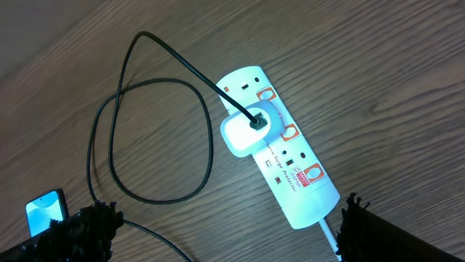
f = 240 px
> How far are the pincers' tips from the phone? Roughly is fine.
about 43 cm
